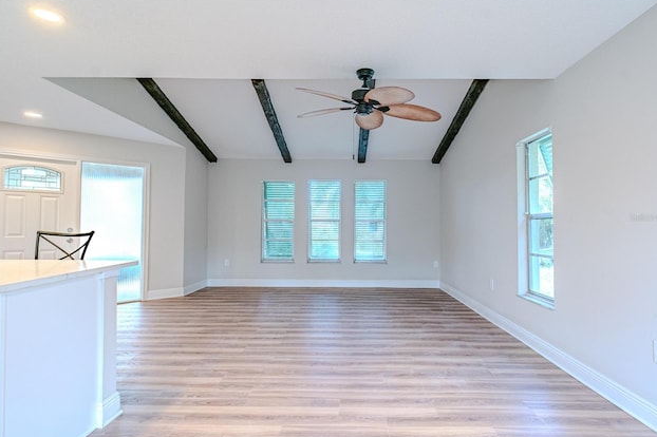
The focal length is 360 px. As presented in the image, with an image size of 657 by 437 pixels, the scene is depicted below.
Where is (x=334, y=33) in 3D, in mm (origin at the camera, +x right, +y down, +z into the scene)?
(40, -1250, 2442)

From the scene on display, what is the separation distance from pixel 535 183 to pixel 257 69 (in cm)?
287

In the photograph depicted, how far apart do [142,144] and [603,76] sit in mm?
5549

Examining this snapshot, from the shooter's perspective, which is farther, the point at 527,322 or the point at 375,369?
the point at 527,322

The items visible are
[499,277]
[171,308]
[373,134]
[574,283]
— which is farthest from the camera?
[373,134]

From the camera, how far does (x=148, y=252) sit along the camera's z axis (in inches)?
216

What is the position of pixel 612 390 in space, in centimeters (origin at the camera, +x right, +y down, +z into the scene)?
(187, 113, 238)

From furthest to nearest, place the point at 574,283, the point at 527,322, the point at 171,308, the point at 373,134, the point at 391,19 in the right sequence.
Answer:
1. the point at 373,134
2. the point at 171,308
3. the point at 527,322
4. the point at 574,283
5. the point at 391,19

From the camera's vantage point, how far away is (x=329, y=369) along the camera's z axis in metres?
2.90

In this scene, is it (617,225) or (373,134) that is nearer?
(617,225)

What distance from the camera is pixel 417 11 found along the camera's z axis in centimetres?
218

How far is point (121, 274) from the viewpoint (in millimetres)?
5376

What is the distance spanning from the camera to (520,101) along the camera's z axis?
371 centimetres

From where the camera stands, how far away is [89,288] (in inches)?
78.3

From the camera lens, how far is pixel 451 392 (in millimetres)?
2495

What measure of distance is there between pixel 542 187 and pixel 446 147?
284 cm

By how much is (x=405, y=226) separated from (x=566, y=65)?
13.9ft

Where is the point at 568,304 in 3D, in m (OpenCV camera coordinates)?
(1.94, 0.69, 2.91)

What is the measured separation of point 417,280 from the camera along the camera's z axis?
6818mm

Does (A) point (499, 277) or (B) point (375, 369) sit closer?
(B) point (375, 369)

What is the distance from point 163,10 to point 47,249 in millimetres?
4023

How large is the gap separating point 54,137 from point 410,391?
17.2ft

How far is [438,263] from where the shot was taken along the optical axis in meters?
6.80
